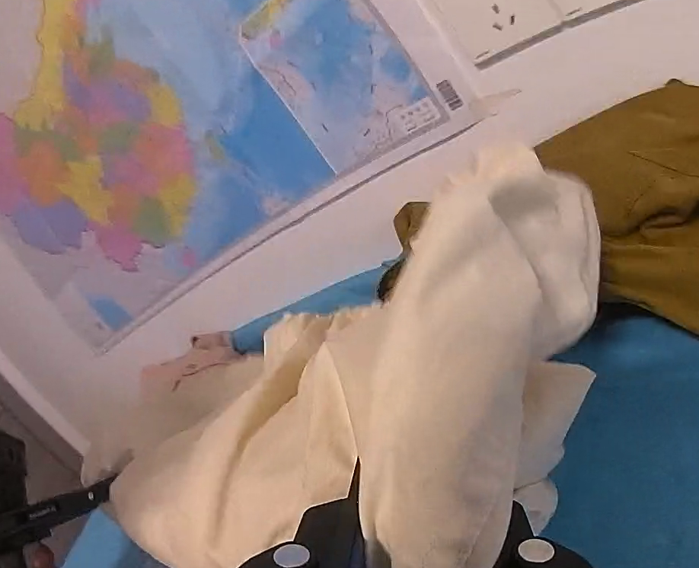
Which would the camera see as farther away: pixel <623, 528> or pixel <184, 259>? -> pixel <184, 259>
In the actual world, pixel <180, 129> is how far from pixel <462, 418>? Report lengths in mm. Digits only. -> 527
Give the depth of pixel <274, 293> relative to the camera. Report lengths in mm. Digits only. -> 615
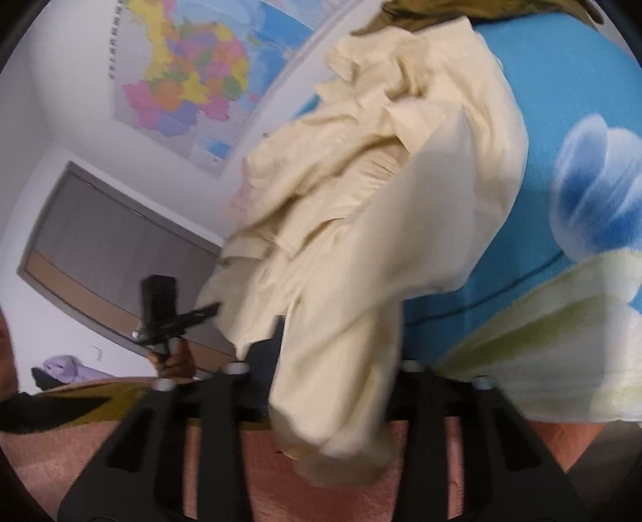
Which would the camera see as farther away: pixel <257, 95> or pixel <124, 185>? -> pixel <124, 185>
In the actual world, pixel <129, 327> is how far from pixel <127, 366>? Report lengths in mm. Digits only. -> 300
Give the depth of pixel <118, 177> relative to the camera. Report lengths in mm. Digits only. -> 1213
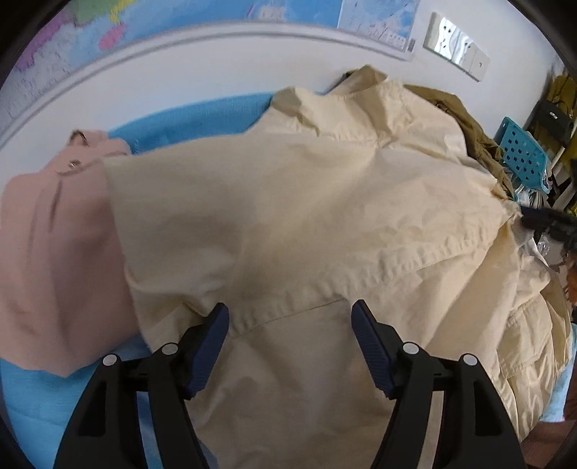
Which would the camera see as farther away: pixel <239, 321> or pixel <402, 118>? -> pixel <402, 118>
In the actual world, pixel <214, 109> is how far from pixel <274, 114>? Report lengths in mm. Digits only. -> 81
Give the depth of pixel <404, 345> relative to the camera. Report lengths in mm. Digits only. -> 71
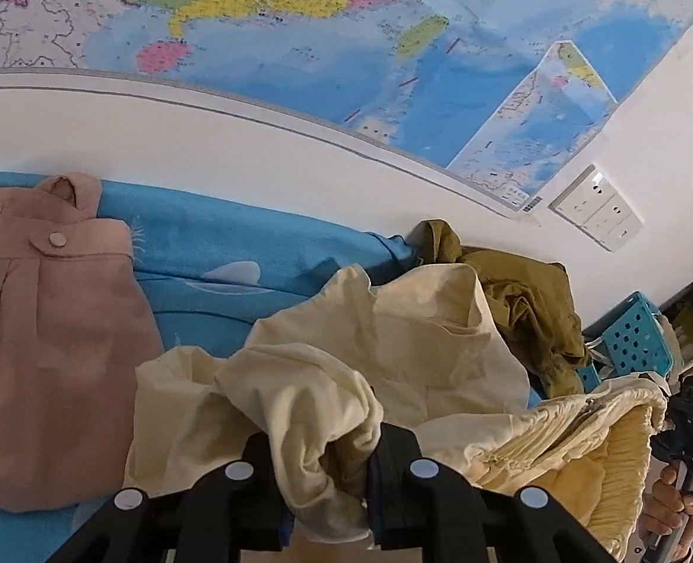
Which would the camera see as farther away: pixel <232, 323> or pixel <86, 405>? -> pixel <232, 323>
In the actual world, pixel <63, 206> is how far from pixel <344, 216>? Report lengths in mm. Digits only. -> 275
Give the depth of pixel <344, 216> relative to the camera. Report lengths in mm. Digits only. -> 385
